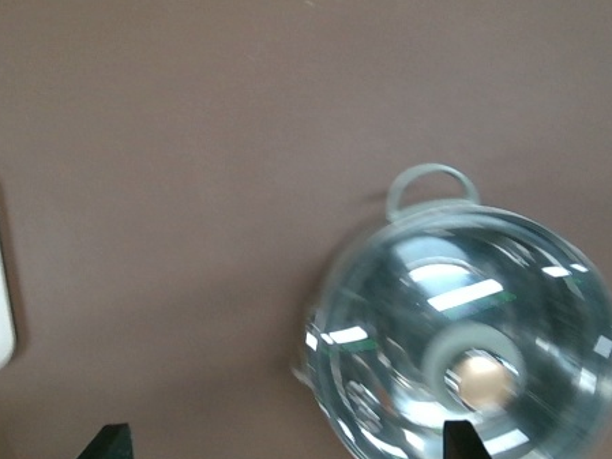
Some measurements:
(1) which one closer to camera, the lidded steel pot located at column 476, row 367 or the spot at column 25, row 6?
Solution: the lidded steel pot located at column 476, row 367
